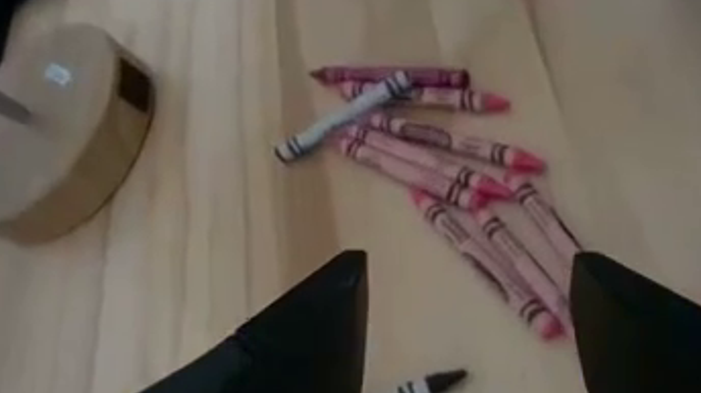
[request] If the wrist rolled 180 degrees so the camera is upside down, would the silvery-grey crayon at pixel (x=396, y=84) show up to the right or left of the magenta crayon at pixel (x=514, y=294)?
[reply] right
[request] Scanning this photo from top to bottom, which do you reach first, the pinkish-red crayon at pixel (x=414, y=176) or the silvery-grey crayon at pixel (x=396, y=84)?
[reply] the silvery-grey crayon
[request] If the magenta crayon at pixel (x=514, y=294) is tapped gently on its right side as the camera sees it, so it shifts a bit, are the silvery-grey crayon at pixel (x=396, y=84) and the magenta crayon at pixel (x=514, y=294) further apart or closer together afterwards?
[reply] closer together
